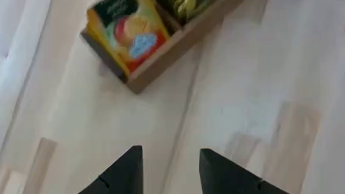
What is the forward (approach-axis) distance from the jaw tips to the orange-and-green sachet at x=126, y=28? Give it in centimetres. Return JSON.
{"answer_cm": 16.7}
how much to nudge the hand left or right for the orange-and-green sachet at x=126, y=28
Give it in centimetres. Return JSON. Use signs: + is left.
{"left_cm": 3.6}
